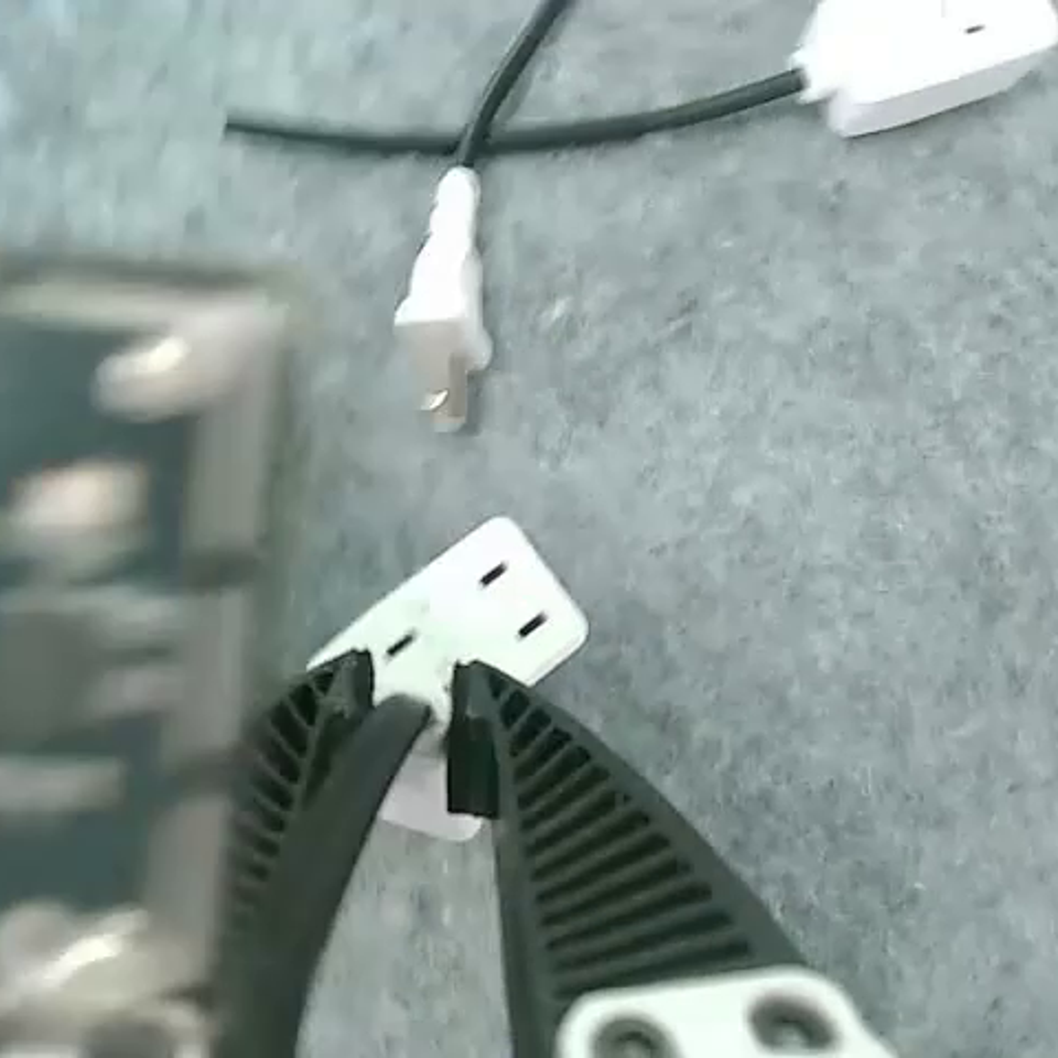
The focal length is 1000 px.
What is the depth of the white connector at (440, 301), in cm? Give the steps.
Real size ≈ 4.9 cm
Endpoints: (434, 209), (449, 431)
Size in pixels = √((449 − 434)² + (431 − 209)²) = 223 px
Depth = focal length × real size ÷ size in pixels = 1000 × 4.9 ÷ 223 = 22.0 cm
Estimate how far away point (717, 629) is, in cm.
21.9
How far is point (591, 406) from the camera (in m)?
0.225
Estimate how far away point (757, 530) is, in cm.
22.4
